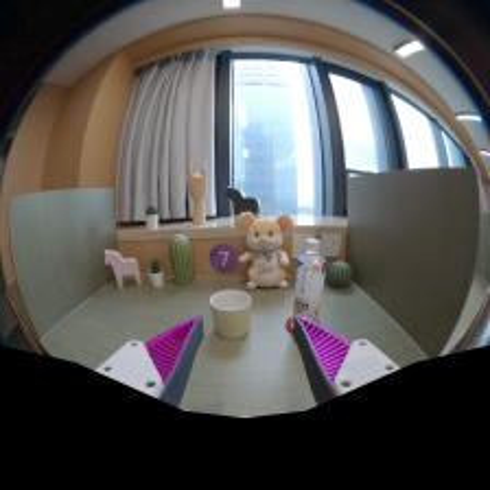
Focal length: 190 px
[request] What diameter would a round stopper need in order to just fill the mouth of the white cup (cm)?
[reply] 8.5
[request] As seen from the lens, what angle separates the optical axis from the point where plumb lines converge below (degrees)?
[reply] 76
